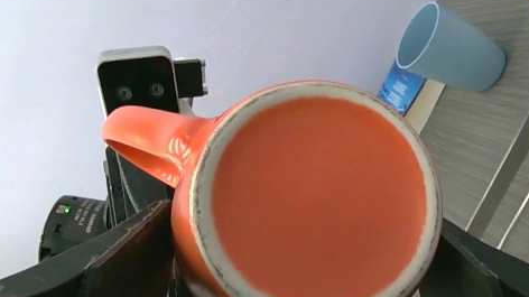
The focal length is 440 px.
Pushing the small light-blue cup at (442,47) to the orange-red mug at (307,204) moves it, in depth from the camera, closer
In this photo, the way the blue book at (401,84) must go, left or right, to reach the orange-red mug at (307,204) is left.
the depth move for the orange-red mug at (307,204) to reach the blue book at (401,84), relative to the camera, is farther
